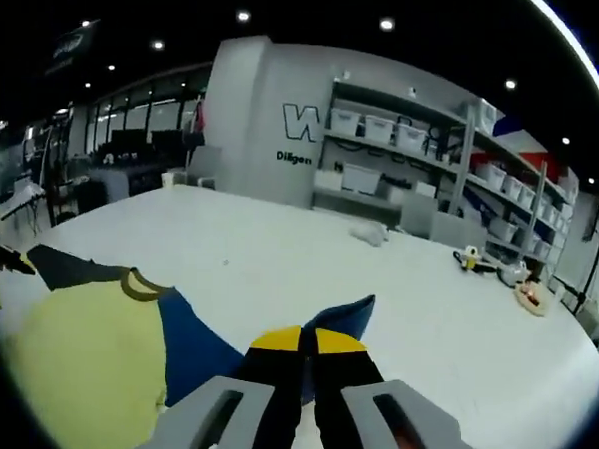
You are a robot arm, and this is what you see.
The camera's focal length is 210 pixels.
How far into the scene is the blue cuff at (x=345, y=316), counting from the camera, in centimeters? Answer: 12.9 centimeters
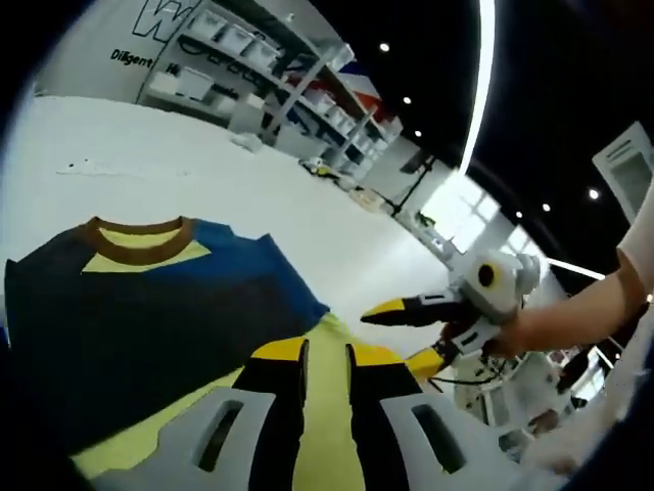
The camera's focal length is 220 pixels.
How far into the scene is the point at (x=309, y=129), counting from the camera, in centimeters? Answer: 332.7 centimeters
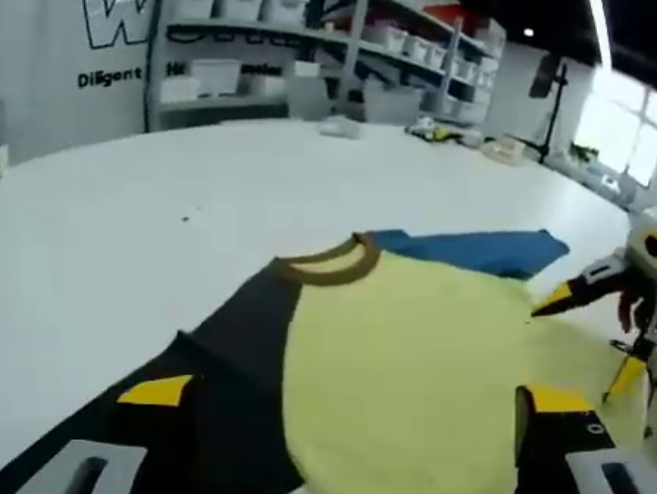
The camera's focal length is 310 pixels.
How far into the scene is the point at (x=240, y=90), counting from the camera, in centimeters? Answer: 227.0 centimeters
